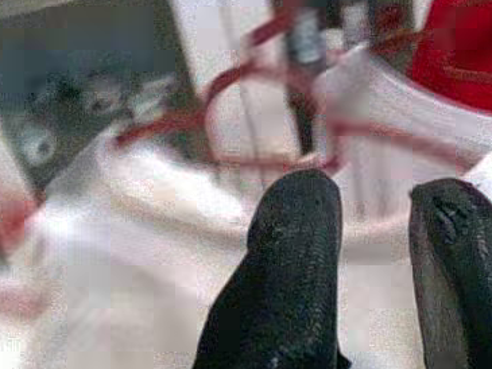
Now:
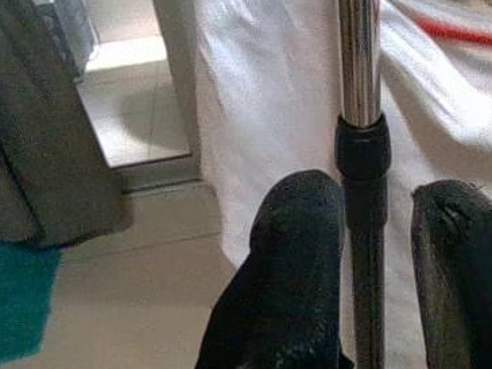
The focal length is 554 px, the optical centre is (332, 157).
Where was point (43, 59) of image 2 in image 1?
out of view
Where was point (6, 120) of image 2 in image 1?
out of view
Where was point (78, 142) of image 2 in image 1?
out of view
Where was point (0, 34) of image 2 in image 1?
out of view
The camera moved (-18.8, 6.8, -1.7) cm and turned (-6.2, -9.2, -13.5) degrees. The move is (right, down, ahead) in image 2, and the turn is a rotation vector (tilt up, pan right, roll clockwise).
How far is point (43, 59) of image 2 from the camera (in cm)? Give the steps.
Same point in image 1: out of view, so can't triangulate
Estimated depth ≈ 92.7 cm
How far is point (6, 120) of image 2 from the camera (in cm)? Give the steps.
Same point in image 1: out of view, so can't triangulate
Estimated depth ≈ 94.4 cm
